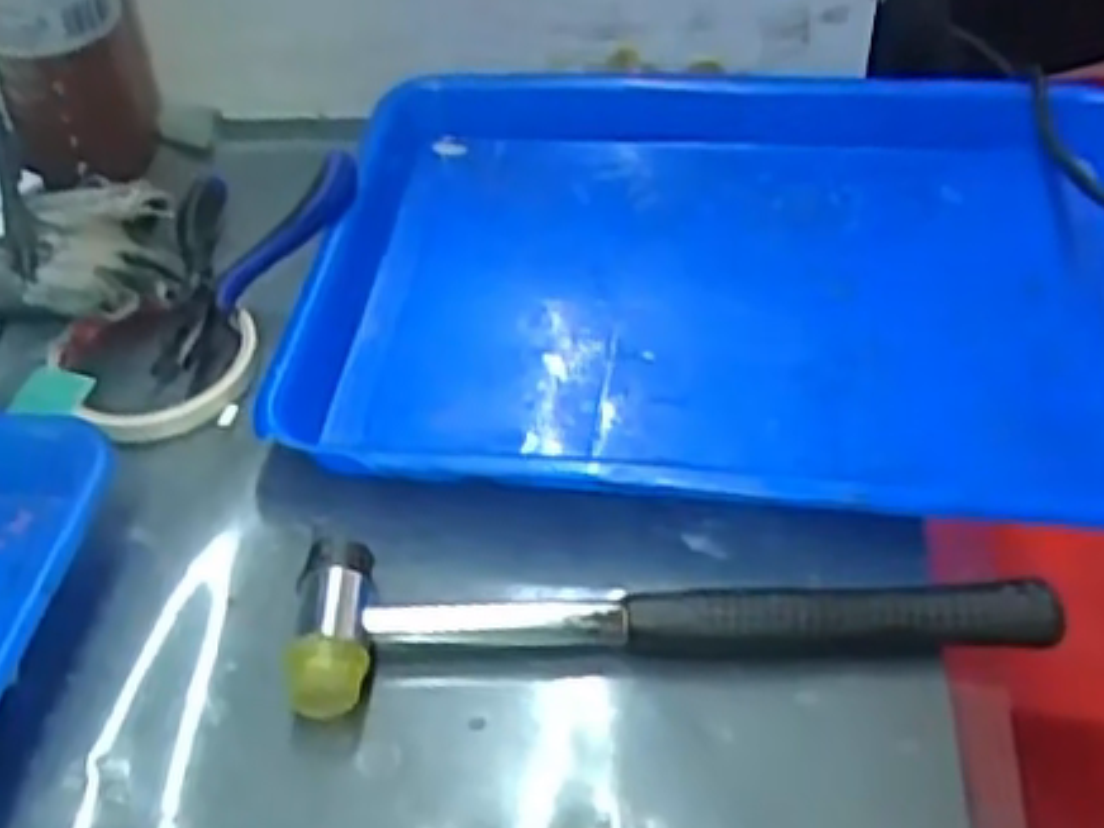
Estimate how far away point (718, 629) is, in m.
0.46
